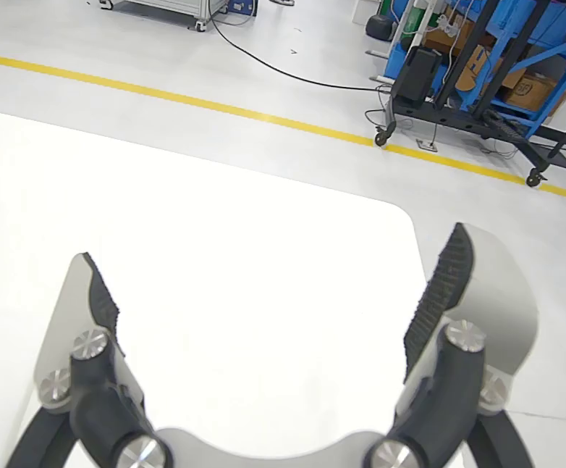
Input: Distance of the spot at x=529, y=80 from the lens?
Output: That's 2248 millimetres.
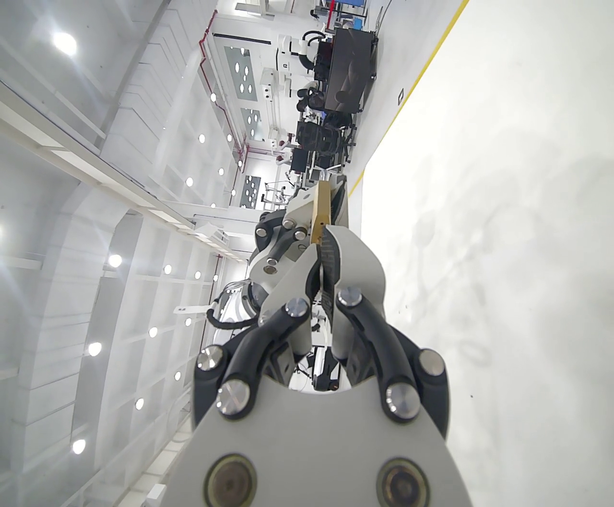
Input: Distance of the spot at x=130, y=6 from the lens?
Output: That's 3136 millimetres.
